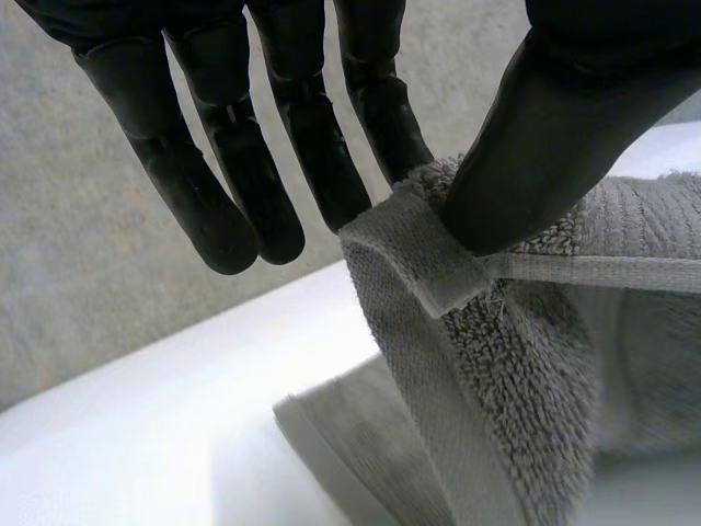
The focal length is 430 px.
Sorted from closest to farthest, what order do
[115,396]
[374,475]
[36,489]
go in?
[374,475] < [36,489] < [115,396]

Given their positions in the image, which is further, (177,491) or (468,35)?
(468,35)

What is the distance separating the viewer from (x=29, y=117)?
51.6 cm

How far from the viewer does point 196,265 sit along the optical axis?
616 millimetres

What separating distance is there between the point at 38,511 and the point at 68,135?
42.5 cm

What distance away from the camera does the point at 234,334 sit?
0.540m

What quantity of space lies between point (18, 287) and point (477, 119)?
0.724m

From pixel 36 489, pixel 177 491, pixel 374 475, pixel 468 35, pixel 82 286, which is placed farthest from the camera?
pixel 468 35

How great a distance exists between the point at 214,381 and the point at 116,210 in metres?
0.292

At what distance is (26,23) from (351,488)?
0.616m

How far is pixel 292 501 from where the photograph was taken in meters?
0.249

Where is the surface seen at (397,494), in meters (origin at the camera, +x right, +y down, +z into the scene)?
(0.024, 0.122, 0.228)

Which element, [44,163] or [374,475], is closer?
[374,475]

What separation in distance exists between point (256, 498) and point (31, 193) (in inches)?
19.47

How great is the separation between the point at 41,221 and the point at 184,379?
29.0cm

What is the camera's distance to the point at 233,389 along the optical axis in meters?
0.402

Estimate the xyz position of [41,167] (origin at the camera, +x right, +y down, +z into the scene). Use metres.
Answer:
(-0.386, -0.124, 0.530)

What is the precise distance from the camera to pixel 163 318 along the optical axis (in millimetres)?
614

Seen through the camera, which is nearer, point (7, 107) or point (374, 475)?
point (374, 475)

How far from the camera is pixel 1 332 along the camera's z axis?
0.548 metres

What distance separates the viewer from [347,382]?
1.135 feet

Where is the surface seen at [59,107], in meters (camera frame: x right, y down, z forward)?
(-0.360, -0.196, 0.525)

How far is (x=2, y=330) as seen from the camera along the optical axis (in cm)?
54.8
